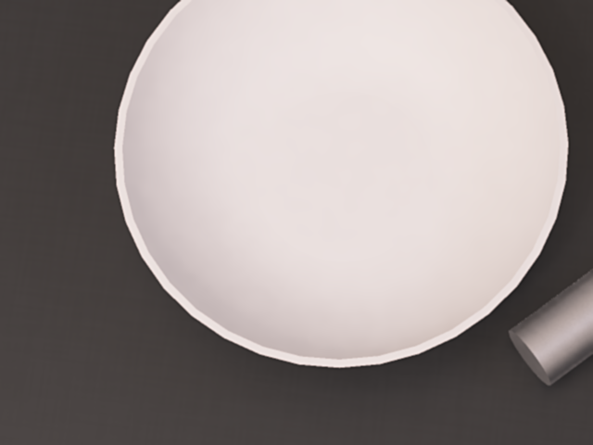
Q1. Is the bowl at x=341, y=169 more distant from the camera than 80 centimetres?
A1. Yep

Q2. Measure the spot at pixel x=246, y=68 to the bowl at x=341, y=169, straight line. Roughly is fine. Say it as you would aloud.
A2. Six centimetres

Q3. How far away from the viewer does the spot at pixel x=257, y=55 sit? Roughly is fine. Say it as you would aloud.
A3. One hundred six centimetres

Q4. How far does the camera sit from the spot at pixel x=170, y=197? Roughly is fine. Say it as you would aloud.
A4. One hundred three centimetres

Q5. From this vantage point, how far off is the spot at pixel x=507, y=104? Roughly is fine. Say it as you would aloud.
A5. One hundred four centimetres

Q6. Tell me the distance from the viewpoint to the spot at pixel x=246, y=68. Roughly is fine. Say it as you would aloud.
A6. One hundred six centimetres

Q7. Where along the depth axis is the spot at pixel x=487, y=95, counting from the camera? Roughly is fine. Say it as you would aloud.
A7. One hundred four centimetres

